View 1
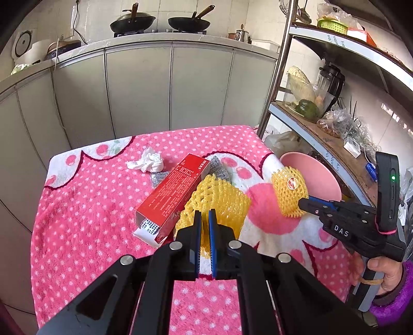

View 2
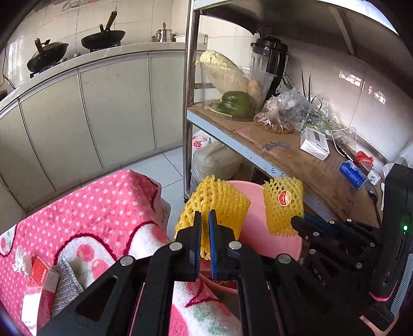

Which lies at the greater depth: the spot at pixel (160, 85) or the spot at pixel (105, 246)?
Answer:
The spot at pixel (160, 85).
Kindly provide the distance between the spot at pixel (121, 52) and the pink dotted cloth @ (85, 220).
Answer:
0.81 meters.
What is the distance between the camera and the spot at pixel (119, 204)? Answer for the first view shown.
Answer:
0.22 meters.
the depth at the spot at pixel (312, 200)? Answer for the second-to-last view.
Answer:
0.19 meters.
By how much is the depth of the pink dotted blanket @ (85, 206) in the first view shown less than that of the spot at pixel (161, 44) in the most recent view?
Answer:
0.43 meters.
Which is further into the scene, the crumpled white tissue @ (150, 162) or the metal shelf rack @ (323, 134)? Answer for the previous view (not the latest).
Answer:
The metal shelf rack.
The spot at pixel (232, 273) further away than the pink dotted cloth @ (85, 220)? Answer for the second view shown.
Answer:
No.
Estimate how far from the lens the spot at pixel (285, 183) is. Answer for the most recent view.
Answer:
0.19 meters.
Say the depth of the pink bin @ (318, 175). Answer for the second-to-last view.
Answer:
0.44 meters.
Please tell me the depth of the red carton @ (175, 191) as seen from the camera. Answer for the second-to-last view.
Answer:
0.21 meters.
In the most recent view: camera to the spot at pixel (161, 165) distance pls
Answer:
1.06 meters.
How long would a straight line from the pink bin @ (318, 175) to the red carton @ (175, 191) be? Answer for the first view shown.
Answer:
0.47 meters.
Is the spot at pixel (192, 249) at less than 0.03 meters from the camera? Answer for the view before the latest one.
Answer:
No.
